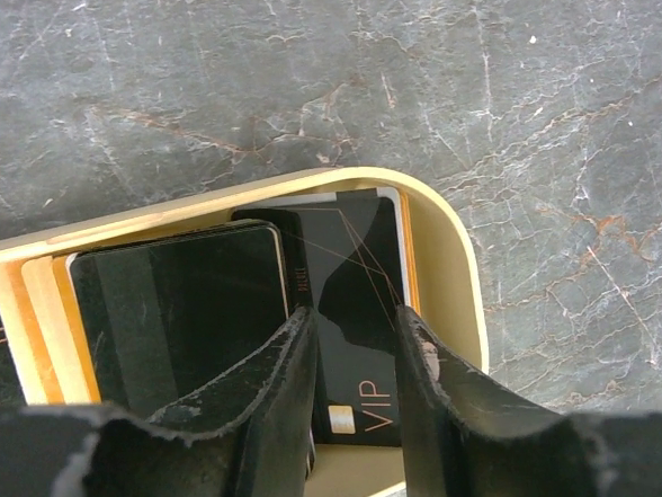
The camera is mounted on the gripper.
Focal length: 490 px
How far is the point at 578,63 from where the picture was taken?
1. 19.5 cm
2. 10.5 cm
1.
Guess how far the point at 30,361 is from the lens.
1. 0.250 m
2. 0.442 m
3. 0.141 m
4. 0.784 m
3.
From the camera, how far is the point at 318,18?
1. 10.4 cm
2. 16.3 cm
2.
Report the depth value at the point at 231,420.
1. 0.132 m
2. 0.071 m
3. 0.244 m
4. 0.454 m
2.
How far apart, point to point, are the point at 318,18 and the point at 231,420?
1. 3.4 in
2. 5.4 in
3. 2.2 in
2.
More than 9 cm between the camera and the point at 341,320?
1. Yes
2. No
1.
